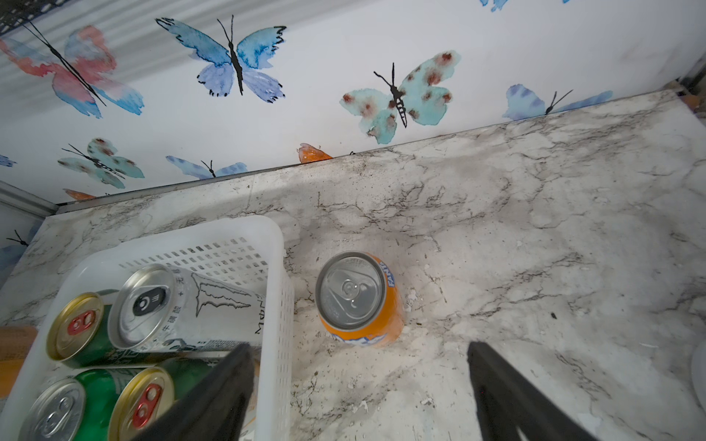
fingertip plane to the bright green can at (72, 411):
4.2 cm
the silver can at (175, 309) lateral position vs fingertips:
left 12.5 cm
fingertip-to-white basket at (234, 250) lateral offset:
left 13.3 cm
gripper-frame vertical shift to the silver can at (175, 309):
down 4.0 cm
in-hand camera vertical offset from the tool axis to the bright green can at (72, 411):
down 11.7 cm
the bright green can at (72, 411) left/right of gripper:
left
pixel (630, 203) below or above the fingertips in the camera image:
above
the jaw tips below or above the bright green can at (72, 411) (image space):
above
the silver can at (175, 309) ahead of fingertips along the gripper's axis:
6.2 cm
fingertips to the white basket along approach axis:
16.2 cm
